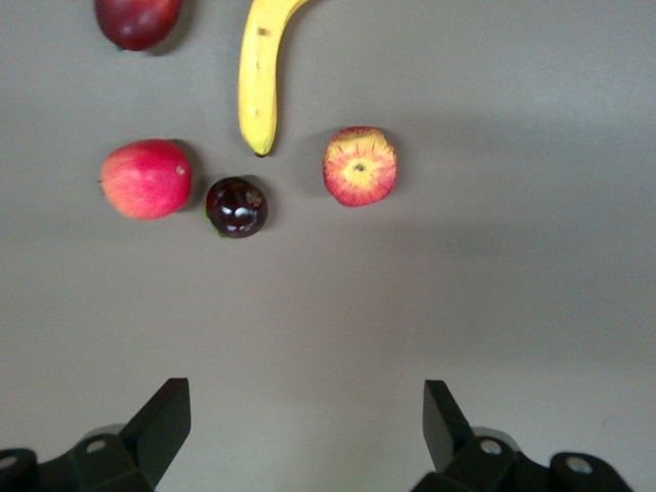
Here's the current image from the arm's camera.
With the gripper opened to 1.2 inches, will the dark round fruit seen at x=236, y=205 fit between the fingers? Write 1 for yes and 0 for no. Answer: 0
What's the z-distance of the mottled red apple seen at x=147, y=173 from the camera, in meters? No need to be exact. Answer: 0.35 meters
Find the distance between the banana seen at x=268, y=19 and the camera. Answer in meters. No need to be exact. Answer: 0.33 meters
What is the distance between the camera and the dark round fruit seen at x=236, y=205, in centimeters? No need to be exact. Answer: 37 centimeters
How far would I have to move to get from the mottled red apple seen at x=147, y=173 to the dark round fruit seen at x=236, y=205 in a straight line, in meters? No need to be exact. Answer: 0.08 meters
